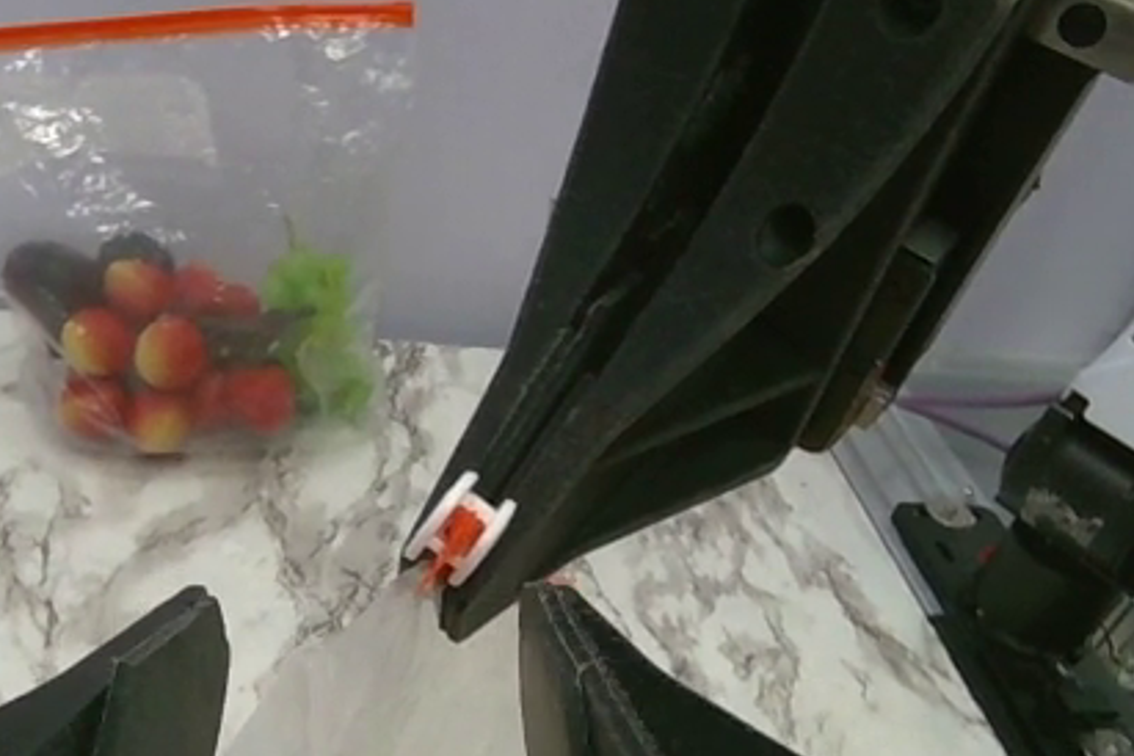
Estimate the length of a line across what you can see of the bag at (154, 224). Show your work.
Real size ≈ 22.5 cm
Edges: (144, 18), (166, 453)
Size in the image = √((166 − 144)² + (453 − 18)²) = 436 px
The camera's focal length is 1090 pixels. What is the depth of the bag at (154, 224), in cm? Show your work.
Distance from the camera = focal length × real size / size in the image = 1090 × 22.5 / 436 = 56.2 cm
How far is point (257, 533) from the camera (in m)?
0.584
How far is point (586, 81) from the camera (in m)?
0.690
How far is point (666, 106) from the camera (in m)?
0.160
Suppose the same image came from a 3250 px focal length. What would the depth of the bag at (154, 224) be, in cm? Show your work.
Distance from the camera = focal length × real size / size in the image = 3250 × 22.5 / 436 = 167.7 cm
